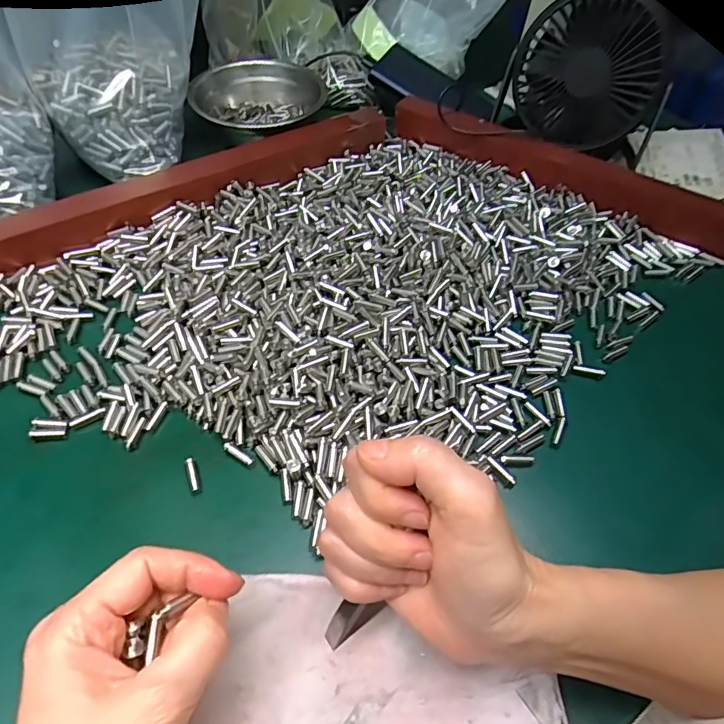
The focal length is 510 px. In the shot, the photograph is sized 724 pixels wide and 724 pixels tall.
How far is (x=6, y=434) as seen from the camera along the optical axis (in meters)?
0.309

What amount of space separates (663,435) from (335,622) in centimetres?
23.6

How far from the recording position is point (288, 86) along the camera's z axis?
0.505 metres

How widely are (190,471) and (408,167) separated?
0.328 metres

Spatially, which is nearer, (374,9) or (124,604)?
(124,604)

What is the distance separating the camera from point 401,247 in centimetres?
39.9

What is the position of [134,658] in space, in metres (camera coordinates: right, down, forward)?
(-0.086, 0.113, 0.198)

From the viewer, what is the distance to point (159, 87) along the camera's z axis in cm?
42.4

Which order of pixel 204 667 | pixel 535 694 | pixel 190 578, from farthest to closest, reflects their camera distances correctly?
pixel 535 694
pixel 190 578
pixel 204 667

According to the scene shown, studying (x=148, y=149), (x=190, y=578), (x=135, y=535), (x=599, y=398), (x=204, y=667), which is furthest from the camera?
(x=148, y=149)

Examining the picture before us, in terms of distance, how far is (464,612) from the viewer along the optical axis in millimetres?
192

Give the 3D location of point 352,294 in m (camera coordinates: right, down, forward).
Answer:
(-0.006, -0.048, 0.364)

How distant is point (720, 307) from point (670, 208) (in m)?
0.100

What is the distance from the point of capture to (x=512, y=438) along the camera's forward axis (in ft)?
1.018

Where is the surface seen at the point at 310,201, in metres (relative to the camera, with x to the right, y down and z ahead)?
(-0.044, -0.138, 0.441)

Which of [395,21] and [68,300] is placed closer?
[68,300]

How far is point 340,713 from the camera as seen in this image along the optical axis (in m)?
0.228

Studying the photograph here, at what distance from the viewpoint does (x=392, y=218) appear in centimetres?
41.5

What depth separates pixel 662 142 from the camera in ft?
1.650

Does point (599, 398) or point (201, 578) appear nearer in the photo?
point (201, 578)

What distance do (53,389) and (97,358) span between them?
1.27 inches

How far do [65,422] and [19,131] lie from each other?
0.239 metres

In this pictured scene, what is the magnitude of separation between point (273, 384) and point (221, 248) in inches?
5.69
